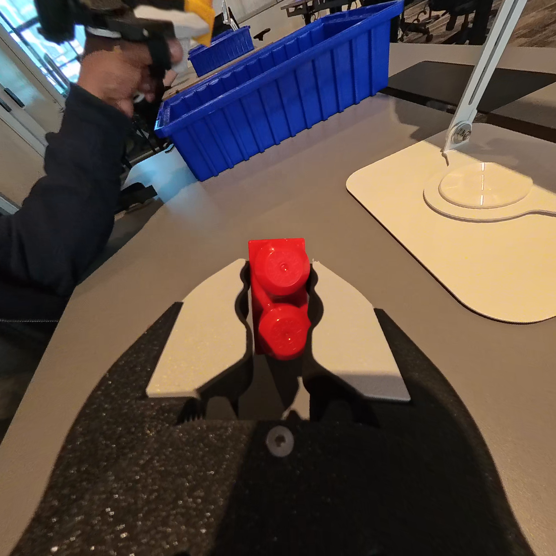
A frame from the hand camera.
[request] How far away does pixel column 246, row 202 sit from the point where this was shot?
[reply] around 33.8 cm
[request] Distance of pixel column 73, row 268 from the lens?
[reply] around 35.9 cm
[request] How far into the scene is pixel column 332, row 33, counting from the camera?
[reply] around 50.2 cm
[request] Is pixel column 444, row 276 less than 10 cm from the camera?
[reply] no
[request] Could you estimate how far pixel column 77, row 386 is from the camera?
[reply] around 22.7 cm
[request] Pixel column 73, row 268 and pixel column 77, row 386: distance?
[reply] around 21.5 cm
